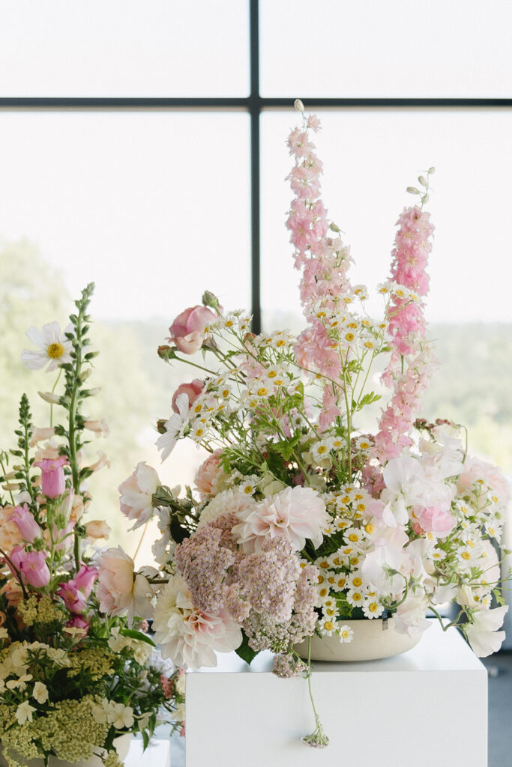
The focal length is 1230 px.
true width of the pink delphinium spike seen at (407, 334): 0.04 m
distance from camera to the pink delphinium spike seen at (407, 334): 1.47 m
point-to-point distance the shallow footed bowl seen at (360, 642)–the pink delphinium spike seen at (407, 334): 0.37 m
the shallow footed bowl z-depth: 1.46 m
